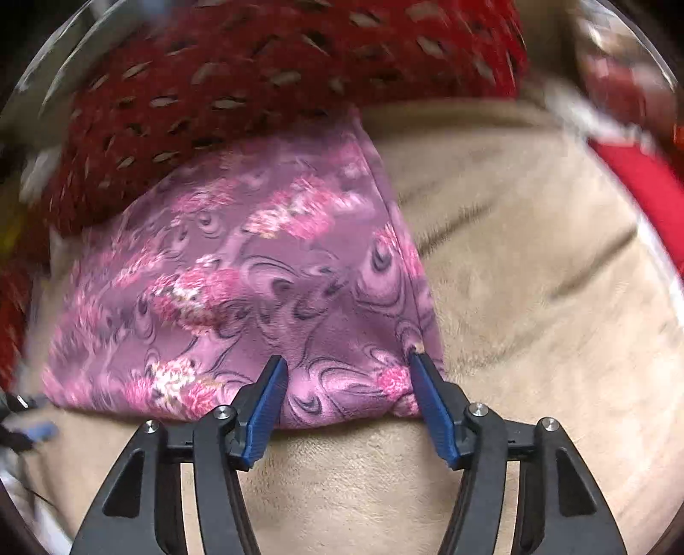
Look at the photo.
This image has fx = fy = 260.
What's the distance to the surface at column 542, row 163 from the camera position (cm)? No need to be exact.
16
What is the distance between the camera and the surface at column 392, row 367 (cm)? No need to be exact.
11
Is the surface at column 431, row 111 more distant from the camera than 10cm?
yes
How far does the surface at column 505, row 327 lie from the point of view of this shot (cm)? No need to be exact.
11
